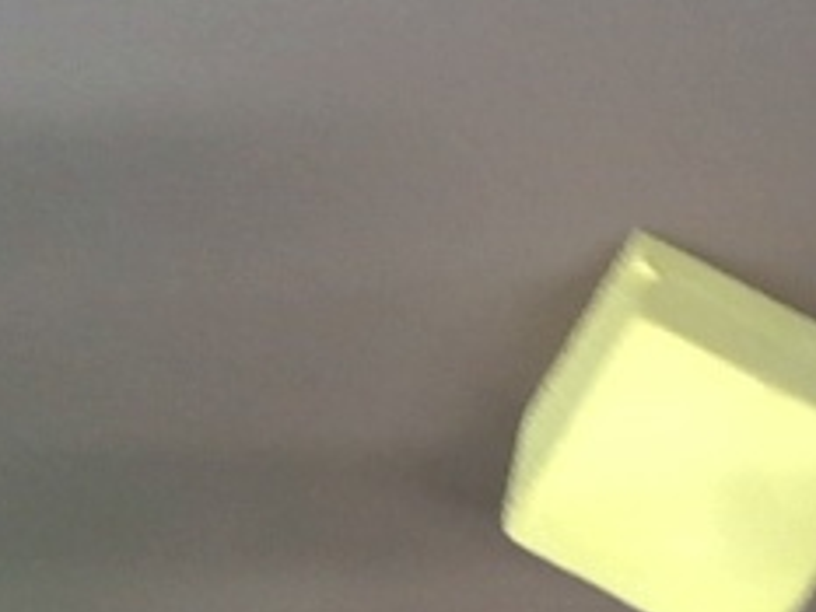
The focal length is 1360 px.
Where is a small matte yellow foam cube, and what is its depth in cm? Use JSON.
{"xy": [712, 445], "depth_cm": 27.2}
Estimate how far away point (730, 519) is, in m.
0.28
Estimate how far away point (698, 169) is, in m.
0.31
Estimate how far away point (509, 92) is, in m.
0.31
